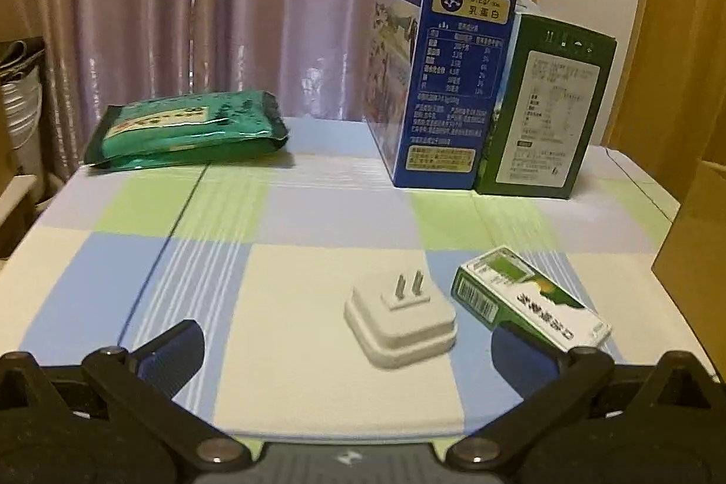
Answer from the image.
Question: In a horizontally flipped copy of this photo, which side of the green foil pack would the white plug adapter be on: right or left?
Answer: left

Question: Of the statements the green foil pack is nearer or the white plug adapter is nearer, regarding closeness to the lens, which one is an error?
Answer: the green foil pack is nearer

Question: Sorting the white plug adapter and the green foil pack by pixel row counted from the top, smallest first, which ends up first in the list: the green foil pack or the white plug adapter?
Answer: the green foil pack

Question: Would `dist(the green foil pack) > dist(the white plug adapter)` evaluate to true, with dist measured from the camera?
Answer: yes

Question: If you edit the photo so the white plug adapter and the green foil pack trade places, would the green foil pack then be on the left or right of the white plug adapter?
Answer: right

